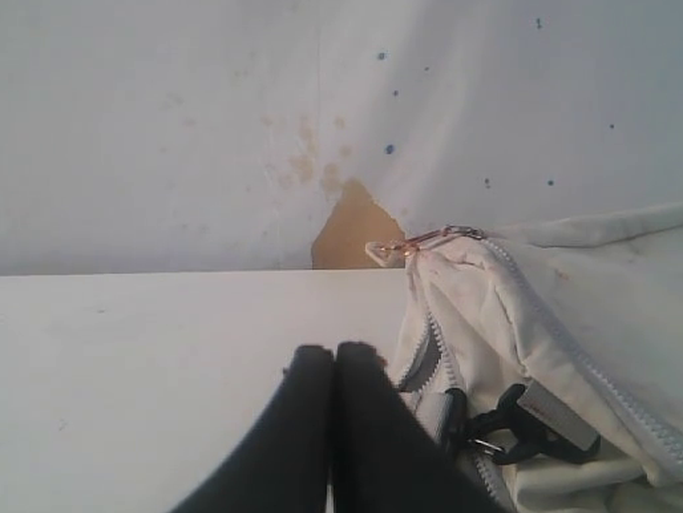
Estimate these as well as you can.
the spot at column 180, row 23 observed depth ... 68.4 centimetres
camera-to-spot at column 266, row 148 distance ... 74.4 centimetres
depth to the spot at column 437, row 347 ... 41.7 centimetres
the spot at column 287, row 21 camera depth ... 68.4 centimetres
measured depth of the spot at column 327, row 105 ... 72.1 centimetres
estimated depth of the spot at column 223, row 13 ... 68.1 centimetres
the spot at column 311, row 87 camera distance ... 71.3 centimetres
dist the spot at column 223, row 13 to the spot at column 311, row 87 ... 12.1 centimetres
